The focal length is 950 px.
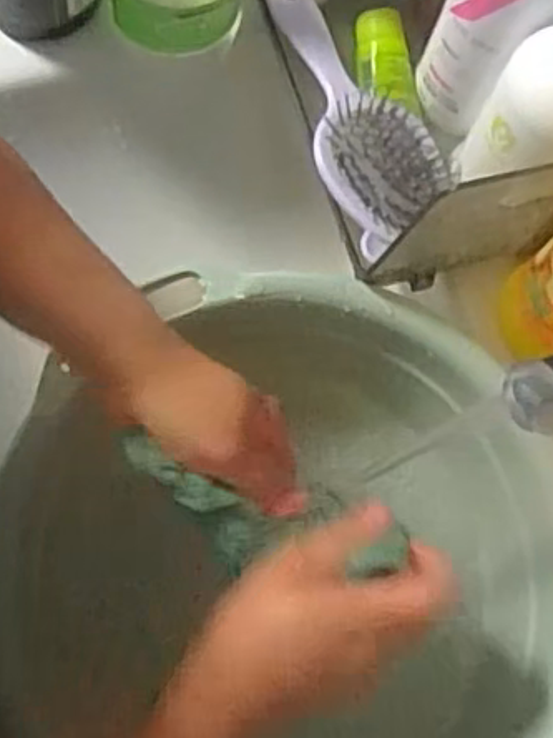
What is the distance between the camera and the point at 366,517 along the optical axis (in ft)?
1.481

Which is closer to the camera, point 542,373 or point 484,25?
point 542,373

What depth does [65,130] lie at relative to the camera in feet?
1.907

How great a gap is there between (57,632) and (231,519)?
0.100 m

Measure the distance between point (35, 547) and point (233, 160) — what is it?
0.270m

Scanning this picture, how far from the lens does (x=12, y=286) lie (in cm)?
39.2

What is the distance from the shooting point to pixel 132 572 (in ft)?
1.539

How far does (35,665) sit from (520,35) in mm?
373

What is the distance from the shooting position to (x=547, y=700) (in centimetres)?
48.4

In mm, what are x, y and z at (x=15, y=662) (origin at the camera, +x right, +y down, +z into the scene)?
(-121, 134, 450)

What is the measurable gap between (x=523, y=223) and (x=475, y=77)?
83 mm

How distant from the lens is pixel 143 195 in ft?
1.976

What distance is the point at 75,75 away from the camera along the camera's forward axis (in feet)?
1.860

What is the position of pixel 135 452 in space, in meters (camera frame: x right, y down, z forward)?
(-0.065, 0.038, 0.437)

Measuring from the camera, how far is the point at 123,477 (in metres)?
0.480

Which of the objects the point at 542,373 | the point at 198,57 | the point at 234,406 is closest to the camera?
the point at 542,373

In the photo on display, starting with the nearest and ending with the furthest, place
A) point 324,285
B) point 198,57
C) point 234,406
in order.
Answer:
point 234,406, point 324,285, point 198,57

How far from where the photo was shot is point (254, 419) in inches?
17.65

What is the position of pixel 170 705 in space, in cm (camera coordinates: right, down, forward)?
(-4.4, 13.6, 40.7)

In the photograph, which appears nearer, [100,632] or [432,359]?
[100,632]

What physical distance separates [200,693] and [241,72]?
13.95 inches

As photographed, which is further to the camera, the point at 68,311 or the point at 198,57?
the point at 198,57

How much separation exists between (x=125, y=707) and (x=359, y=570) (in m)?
0.123
